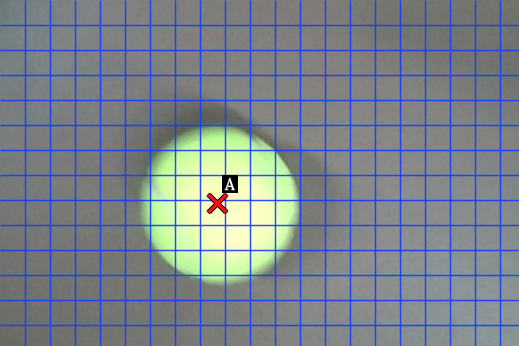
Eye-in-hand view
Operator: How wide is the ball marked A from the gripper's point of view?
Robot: 7.2 cm
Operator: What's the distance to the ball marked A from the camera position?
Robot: 25.0 cm
